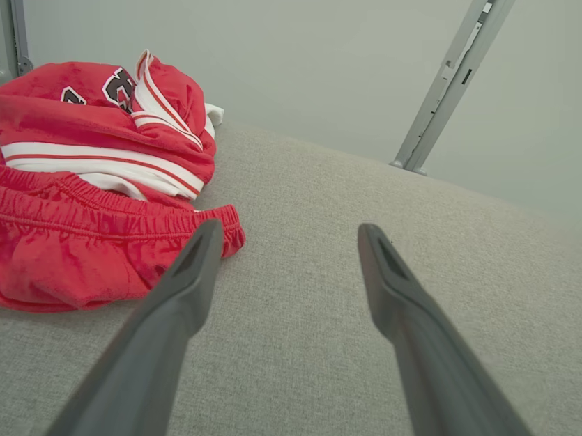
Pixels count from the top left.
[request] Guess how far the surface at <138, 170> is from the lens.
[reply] 249 millimetres
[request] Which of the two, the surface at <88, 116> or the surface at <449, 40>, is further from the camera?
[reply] The surface at <449, 40>
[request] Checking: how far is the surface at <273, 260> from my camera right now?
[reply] 280 millimetres
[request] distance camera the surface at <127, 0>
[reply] 714 millimetres
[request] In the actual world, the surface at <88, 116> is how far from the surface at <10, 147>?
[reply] 61 millimetres
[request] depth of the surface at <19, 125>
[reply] 248 millimetres
